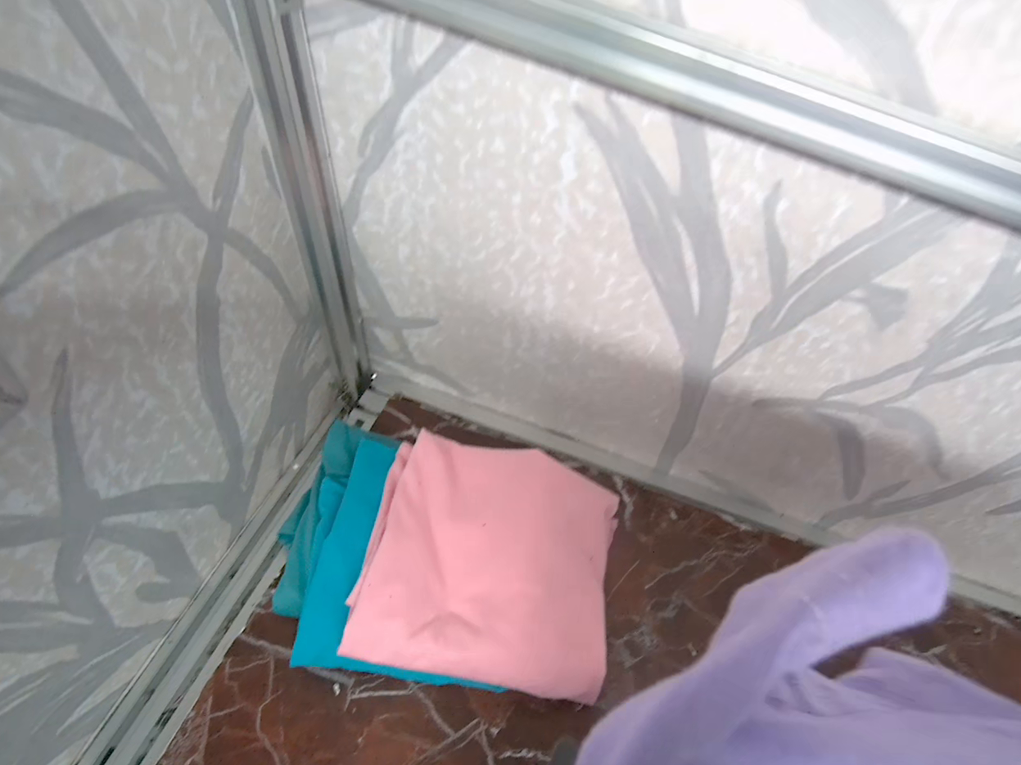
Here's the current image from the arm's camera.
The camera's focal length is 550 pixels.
width of the pink t-shirt at pixel 481,591 (cm) ... 20.7
depth reading for the pink t-shirt at pixel 481,591 (cm) ... 48.0
